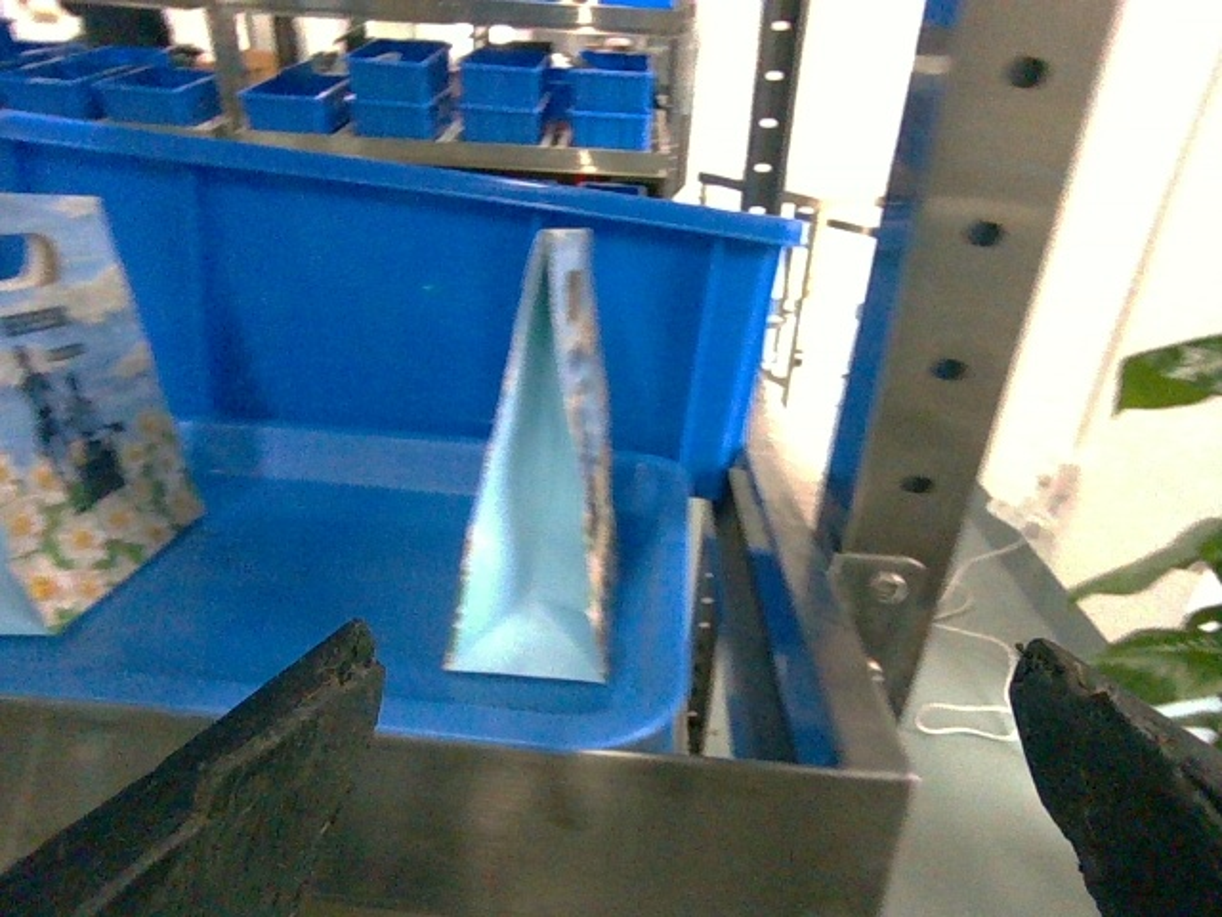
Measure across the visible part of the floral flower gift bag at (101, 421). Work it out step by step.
Physical size ≈ 17.0 cm
Endpoints: (101, 209), (101, 598)
Size in the image = 598 − 209 = 389 px
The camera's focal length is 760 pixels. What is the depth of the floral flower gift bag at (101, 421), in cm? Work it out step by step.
Depth = focal length × physical size / size in the image = 760 × 17.0 / 389 = 33.2 cm
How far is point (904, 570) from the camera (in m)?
0.329
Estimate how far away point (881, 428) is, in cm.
29.8
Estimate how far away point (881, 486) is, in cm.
31.0
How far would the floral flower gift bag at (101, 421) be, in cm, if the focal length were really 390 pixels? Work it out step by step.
Depth = focal length × physical size / size in the image = 390 × 17.0 / 389 = 17.0 cm
